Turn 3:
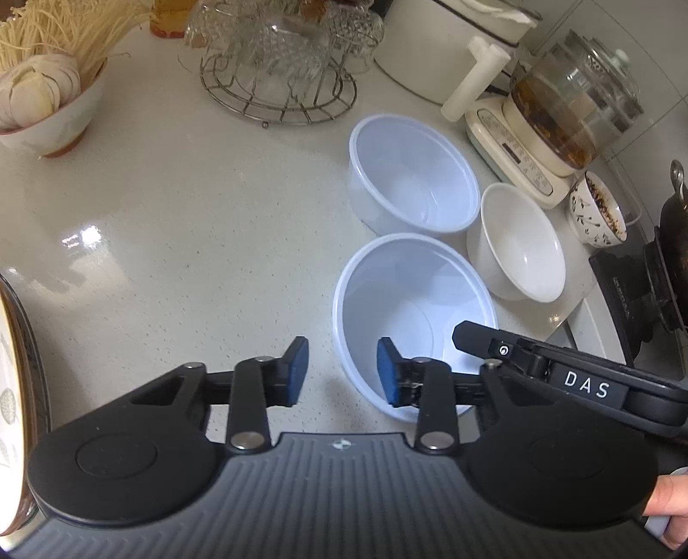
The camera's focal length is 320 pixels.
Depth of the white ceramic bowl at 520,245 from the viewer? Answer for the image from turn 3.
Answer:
293 mm
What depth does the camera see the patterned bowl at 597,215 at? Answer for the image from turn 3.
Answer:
327 mm
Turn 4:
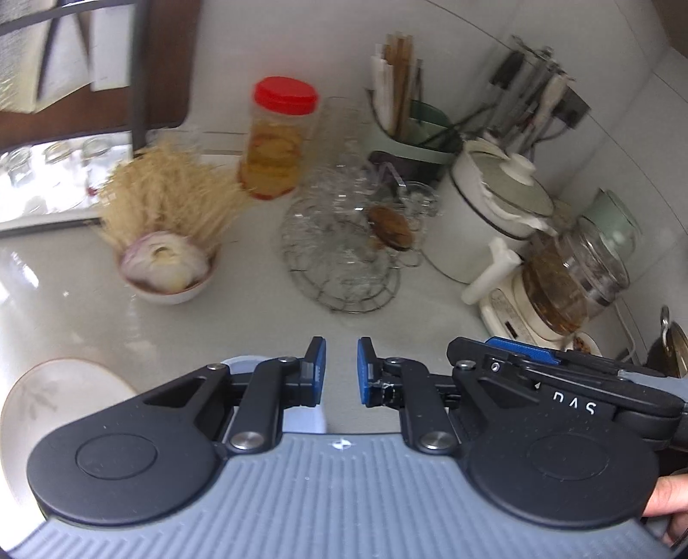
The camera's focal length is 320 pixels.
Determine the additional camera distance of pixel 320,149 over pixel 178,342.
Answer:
165 mm
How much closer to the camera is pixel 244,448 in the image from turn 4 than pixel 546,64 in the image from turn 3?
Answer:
228 mm
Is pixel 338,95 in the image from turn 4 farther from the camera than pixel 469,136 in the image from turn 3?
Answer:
yes
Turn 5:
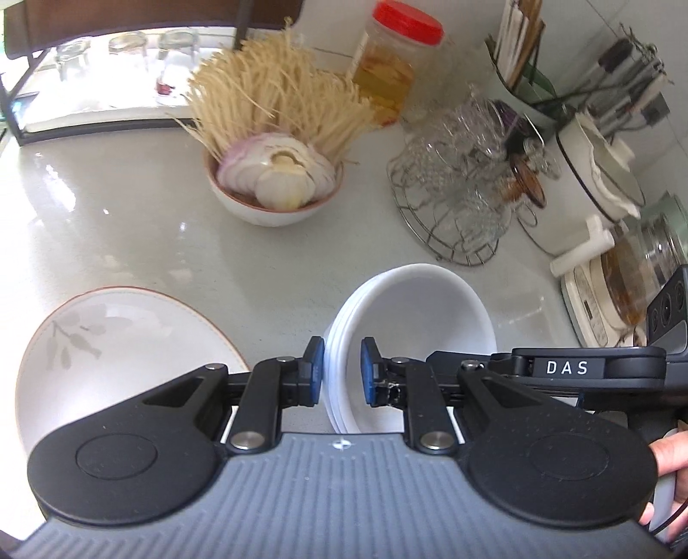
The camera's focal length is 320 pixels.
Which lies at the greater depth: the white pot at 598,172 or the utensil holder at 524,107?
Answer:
the utensil holder
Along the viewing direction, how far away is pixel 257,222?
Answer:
245 mm
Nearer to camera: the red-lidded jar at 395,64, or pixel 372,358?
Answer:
pixel 372,358
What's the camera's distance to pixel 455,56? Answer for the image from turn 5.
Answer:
363 mm
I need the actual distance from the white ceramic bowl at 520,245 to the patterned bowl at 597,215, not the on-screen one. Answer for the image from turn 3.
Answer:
168 mm
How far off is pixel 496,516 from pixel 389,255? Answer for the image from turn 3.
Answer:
171 mm
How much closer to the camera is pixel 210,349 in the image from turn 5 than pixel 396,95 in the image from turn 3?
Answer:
154 mm
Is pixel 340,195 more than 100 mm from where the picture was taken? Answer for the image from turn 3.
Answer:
yes
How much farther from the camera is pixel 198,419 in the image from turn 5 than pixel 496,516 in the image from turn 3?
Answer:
29 mm
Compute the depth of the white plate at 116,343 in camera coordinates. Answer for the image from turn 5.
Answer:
182 mm
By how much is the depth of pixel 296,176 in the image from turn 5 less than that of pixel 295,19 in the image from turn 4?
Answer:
129 mm
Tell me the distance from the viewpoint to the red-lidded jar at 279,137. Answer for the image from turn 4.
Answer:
409 mm
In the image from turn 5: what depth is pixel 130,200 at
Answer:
251 mm
